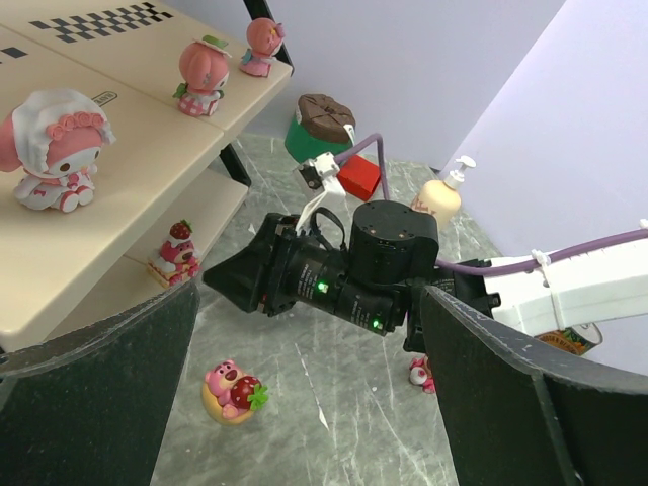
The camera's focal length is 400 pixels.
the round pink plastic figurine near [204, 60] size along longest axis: 6.4cm
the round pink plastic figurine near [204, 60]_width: 3.6cm
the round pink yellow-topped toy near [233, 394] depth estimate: 38.0cm
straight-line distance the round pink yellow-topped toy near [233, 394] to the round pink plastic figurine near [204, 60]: 29.6cm
